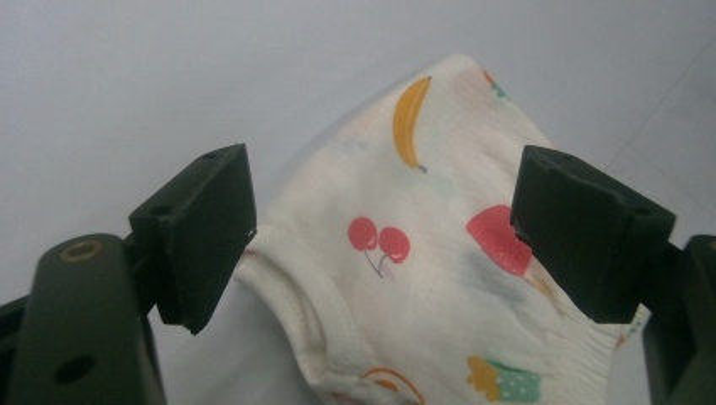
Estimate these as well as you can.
In this photo, of pixel (90, 162) and pixel (495, 19), the more distant one is pixel (495, 19).
Relative to the camera, pixel (58, 159) sits at a depth of 15.2 cm.
Along the camera's viewing axis, pixel (539, 86) is 21.9 cm out.
In the comparison between pixel (401, 75) and pixel (455, 328), the closer to the camera is pixel (455, 328).
